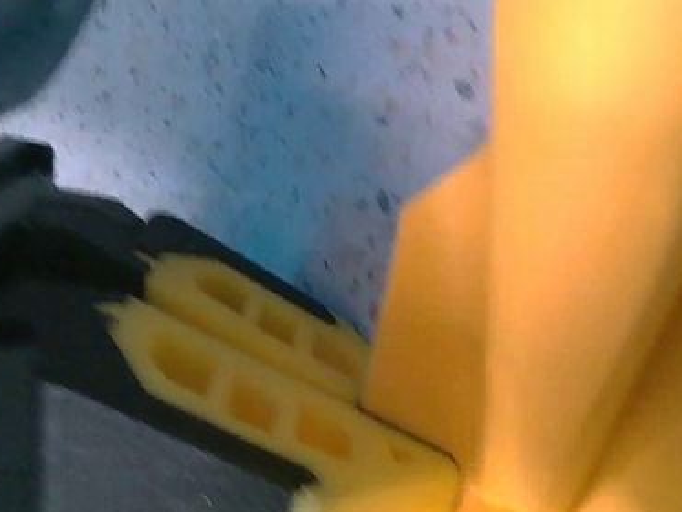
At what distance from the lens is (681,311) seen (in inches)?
3.95

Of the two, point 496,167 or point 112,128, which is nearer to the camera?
point 496,167

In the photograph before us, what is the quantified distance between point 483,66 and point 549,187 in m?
0.03

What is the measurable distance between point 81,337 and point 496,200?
0.07 m

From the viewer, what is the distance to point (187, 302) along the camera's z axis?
0.12 metres

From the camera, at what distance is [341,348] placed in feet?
0.44

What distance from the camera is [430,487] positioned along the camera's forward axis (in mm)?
112

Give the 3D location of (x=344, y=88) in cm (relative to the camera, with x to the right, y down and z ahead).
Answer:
(0.1, -3.4, 15.2)

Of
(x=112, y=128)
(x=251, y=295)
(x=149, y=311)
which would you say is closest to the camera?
(x=149, y=311)

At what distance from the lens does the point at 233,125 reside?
0.590ft

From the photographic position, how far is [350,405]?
0.12m

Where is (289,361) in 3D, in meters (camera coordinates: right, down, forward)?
(-0.008, 0.018, 0.120)

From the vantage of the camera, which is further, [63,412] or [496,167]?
[496,167]

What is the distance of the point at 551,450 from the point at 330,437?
3.5 cm

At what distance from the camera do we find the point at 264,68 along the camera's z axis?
0.565 feet

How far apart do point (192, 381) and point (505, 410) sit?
50 mm

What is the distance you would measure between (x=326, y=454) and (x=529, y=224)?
0.05 meters

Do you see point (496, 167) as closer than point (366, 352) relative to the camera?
Yes

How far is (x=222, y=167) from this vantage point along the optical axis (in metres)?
0.18

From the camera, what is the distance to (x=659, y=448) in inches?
3.95

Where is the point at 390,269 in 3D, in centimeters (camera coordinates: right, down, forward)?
(0.9, 0.3, 12.8)

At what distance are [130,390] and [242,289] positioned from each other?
0.04 metres

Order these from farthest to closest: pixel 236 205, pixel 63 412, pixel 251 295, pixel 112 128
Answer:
1. pixel 112 128
2. pixel 236 205
3. pixel 251 295
4. pixel 63 412
